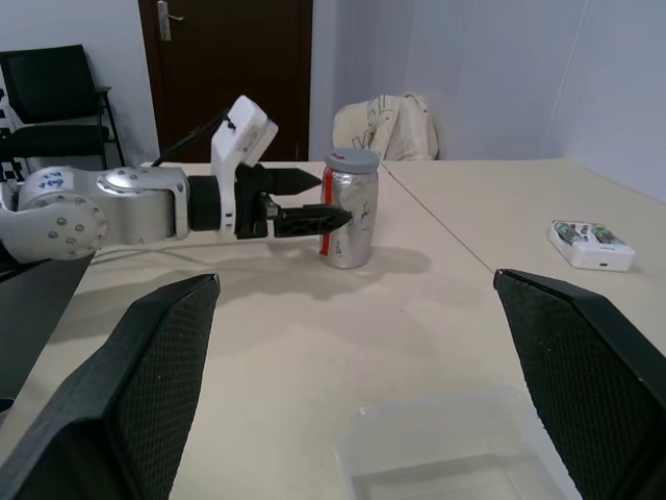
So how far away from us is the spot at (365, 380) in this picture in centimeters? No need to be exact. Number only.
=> 29
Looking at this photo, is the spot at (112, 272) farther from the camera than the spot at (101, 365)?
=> Yes
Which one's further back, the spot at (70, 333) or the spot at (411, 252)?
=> spot at (411, 252)
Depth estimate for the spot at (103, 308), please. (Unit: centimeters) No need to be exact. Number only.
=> 34
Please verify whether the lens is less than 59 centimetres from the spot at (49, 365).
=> Yes
